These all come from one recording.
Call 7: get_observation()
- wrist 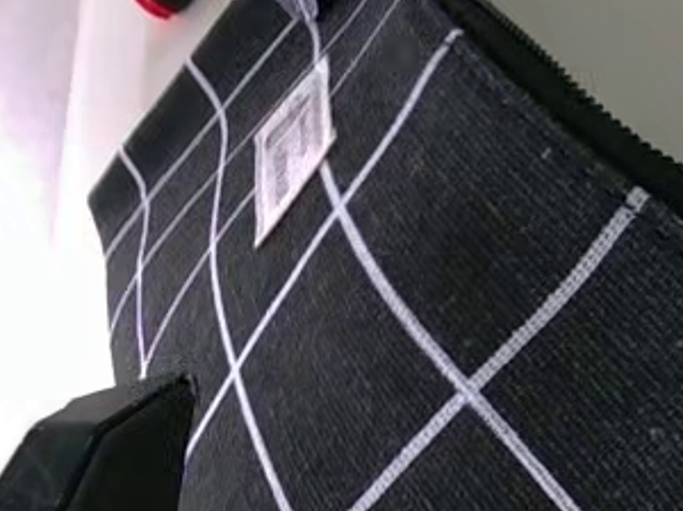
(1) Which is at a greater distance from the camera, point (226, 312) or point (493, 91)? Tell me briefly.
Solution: Probably point (226, 312).
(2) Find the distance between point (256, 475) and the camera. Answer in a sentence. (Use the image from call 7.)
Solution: I'd estimate 15.5 cm.
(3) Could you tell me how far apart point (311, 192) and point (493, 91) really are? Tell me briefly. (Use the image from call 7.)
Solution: Roughly 4.8 cm.
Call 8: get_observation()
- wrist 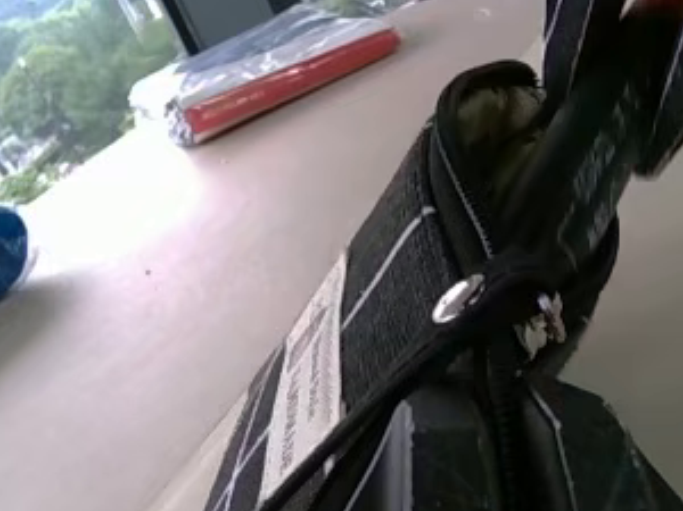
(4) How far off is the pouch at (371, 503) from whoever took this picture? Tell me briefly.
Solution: Around 6.9 cm.
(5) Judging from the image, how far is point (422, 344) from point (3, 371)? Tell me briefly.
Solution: 31.7 cm or so.
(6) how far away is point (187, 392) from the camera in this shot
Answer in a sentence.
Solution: The camera is 29.6 cm from point (187, 392).
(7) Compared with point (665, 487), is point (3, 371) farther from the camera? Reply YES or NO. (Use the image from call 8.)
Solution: YES.
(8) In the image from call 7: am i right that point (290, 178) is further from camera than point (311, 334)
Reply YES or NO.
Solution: YES.
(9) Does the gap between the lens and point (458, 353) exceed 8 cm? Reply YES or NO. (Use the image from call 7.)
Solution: YES.
